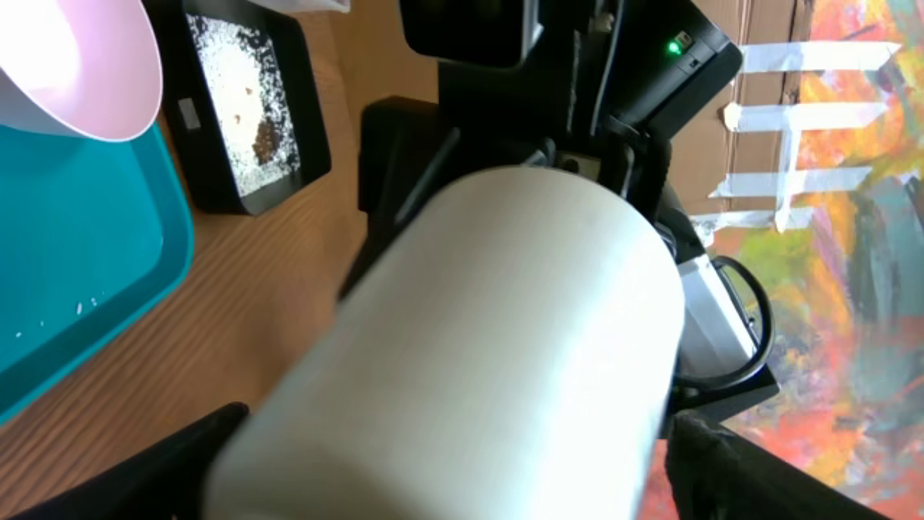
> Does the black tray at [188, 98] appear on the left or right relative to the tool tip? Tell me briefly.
Measured against the claw, the black tray at [188, 98] lies left.
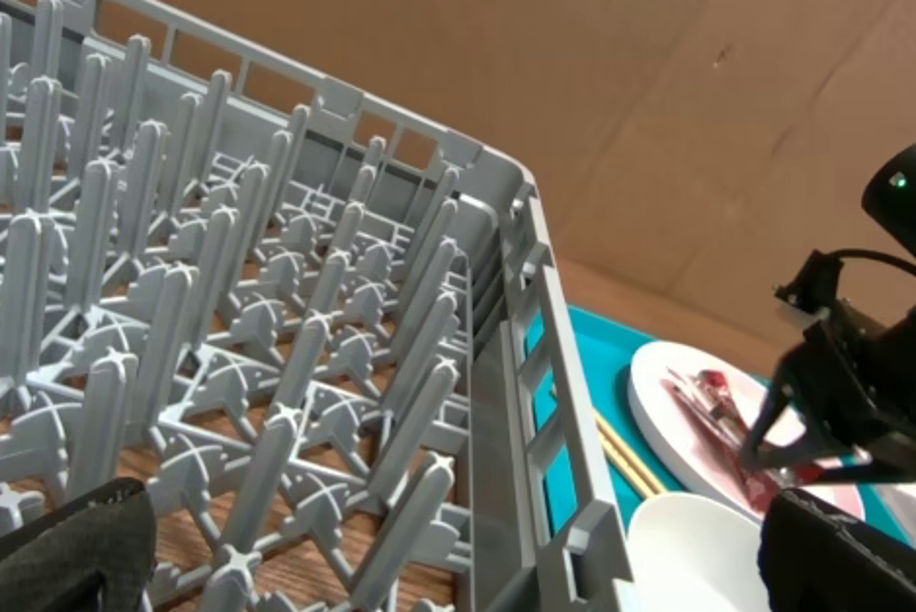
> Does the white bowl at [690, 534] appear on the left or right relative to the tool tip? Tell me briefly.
Measured against the claw, the white bowl at [690, 534] lies right.
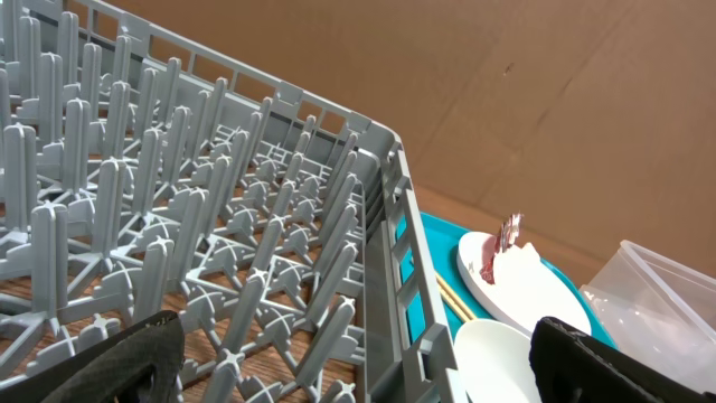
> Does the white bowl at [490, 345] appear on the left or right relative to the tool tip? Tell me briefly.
Measured against the claw, the white bowl at [490, 345] lies right.
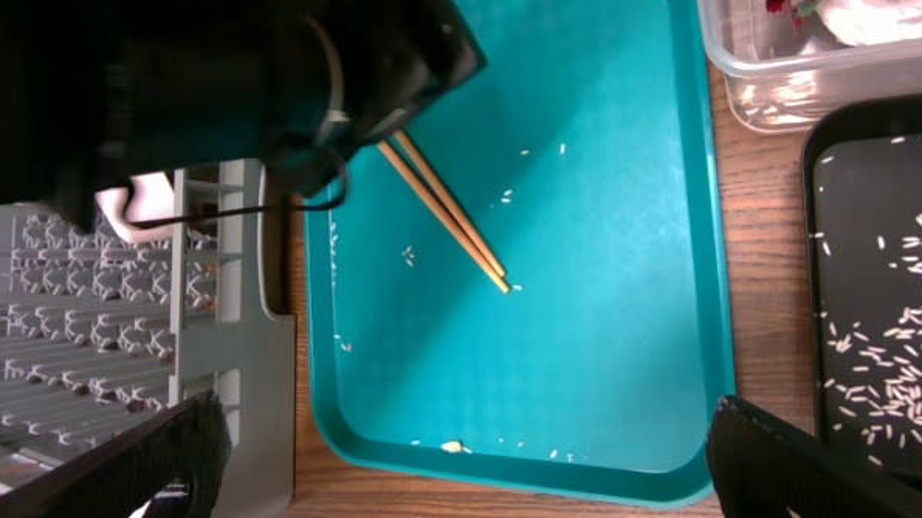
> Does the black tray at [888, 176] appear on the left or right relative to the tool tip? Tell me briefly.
Measured against the claw, the black tray at [888, 176] lies right.
